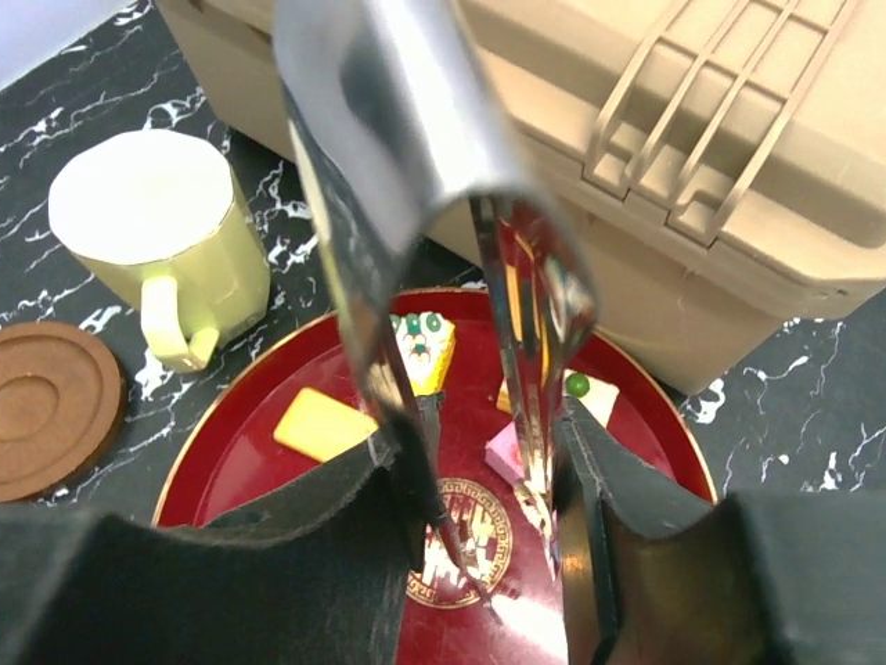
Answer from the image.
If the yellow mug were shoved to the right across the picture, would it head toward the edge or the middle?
the middle
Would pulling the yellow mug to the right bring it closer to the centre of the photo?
yes
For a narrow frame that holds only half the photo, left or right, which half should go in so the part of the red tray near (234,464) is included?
left
